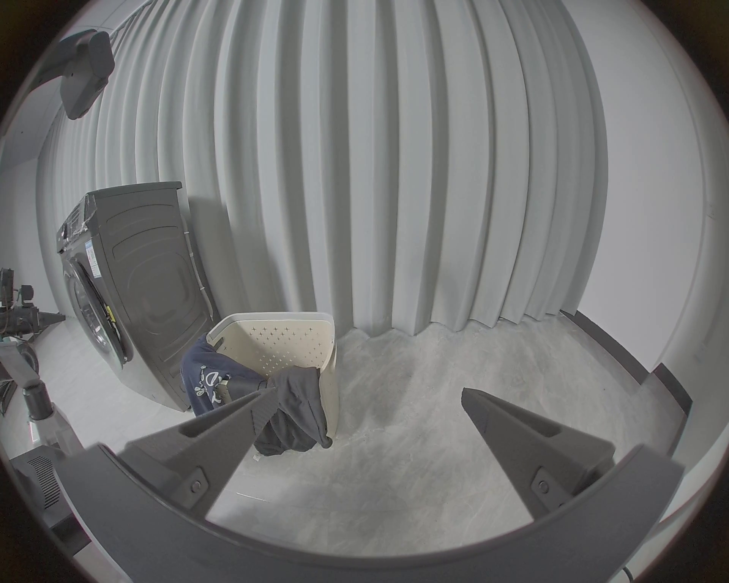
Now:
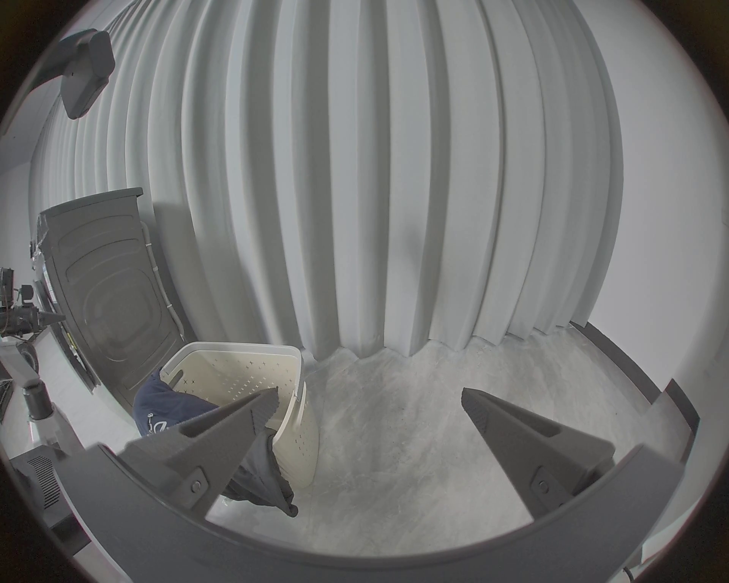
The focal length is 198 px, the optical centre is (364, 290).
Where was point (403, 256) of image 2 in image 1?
[409, 246]
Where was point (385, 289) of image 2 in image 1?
[393, 274]
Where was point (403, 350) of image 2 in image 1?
[409, 330]
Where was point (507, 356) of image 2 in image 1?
[500, 337]
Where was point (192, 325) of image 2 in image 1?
[218, 309]
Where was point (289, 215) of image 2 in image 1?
[315, 211]
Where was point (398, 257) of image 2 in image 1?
[405, 247]
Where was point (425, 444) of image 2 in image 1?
[431, 404]
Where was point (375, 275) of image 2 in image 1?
[386, 262]
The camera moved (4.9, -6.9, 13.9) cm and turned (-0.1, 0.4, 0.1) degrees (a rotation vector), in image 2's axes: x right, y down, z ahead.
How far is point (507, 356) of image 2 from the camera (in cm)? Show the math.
In image 1: (500, 337)
Lens distortion: too large to triangulate
Estimated depth ≈ 82.1 cm
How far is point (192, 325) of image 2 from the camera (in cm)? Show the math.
In image 1: (218, 309)
Lens distortion: too large to triangulate
Estimated depth ≈ 75.1 cm
